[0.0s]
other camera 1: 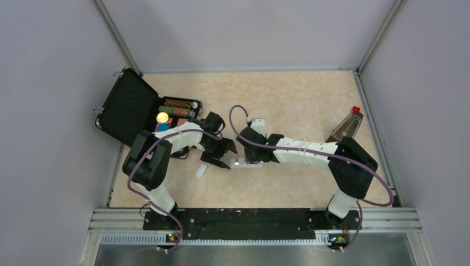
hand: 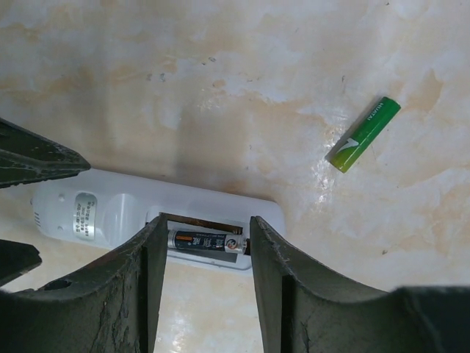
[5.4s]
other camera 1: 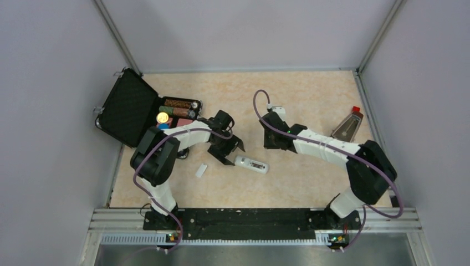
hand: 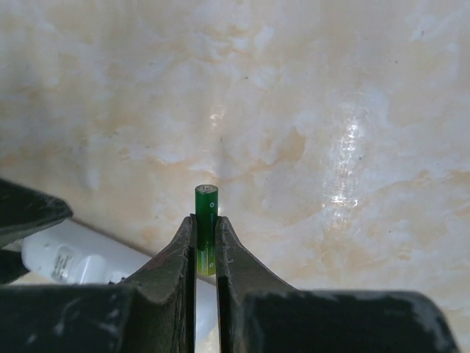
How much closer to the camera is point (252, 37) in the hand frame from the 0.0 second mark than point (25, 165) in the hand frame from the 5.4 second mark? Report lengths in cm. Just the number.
4.8
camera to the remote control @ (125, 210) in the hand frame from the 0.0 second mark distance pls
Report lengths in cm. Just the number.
16.9
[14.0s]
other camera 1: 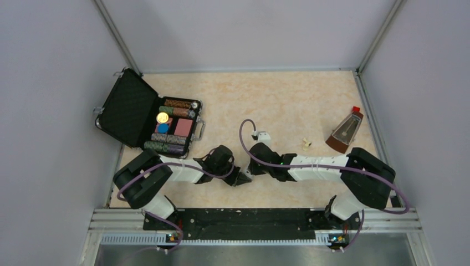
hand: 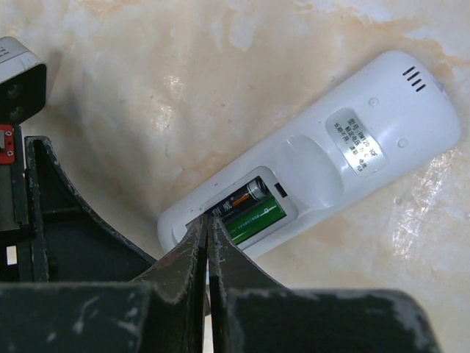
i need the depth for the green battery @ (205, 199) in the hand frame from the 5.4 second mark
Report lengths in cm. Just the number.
13.7
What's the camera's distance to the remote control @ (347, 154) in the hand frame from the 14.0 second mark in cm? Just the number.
13.0
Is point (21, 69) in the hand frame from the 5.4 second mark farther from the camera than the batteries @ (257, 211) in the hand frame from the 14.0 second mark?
Yes.
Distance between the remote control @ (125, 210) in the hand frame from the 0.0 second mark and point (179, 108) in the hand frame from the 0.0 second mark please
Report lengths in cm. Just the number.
6.3
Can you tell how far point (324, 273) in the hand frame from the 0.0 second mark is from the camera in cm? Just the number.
8.5
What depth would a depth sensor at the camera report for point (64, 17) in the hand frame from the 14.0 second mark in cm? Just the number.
17.5
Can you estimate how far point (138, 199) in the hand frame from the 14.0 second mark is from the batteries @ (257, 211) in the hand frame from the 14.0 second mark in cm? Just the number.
7.7
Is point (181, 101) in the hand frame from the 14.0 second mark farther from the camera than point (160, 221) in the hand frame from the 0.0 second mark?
Yes.
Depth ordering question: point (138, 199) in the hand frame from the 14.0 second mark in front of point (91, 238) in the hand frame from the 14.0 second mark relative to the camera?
No.
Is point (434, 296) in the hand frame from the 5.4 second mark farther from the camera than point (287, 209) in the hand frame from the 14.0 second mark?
Yes.
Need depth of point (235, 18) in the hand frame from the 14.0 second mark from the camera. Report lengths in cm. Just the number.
15.1
